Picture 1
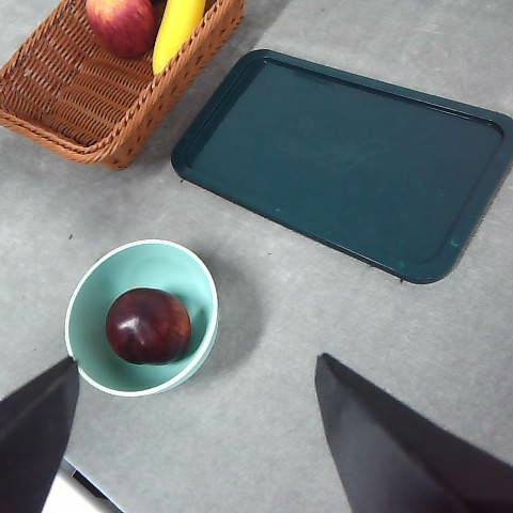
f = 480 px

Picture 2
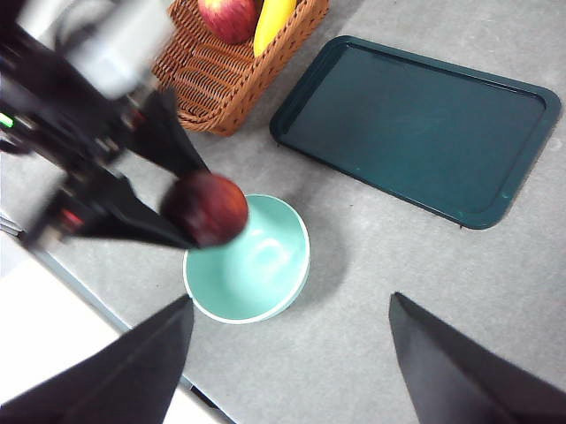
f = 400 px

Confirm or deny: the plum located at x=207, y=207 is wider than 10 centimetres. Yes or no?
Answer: no
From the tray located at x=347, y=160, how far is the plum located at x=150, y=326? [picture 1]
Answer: 22.3 centimetres
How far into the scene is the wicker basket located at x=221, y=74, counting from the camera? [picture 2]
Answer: 52.6 centimetres
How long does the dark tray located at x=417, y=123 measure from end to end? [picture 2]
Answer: 27.1 centimetres
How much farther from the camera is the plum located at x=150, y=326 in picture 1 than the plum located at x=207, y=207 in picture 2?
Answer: 8.3 centimetres
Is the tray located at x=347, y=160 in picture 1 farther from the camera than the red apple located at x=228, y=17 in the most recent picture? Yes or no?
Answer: no
